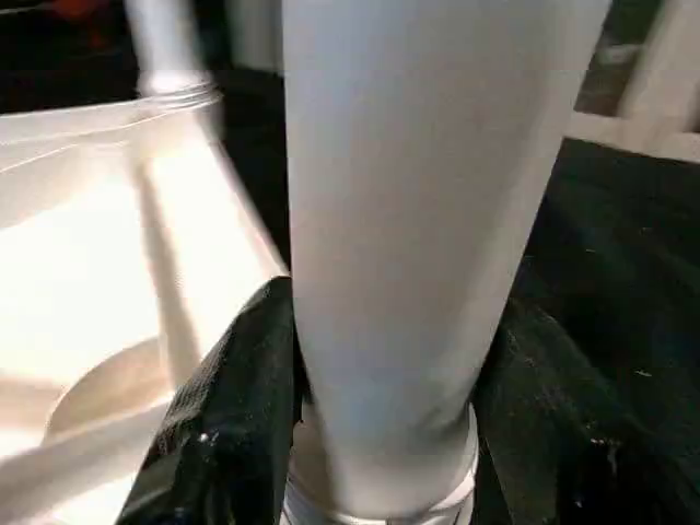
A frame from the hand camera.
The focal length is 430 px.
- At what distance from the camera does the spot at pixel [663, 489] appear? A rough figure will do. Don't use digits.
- two inches
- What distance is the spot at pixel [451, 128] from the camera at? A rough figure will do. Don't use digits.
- two inches
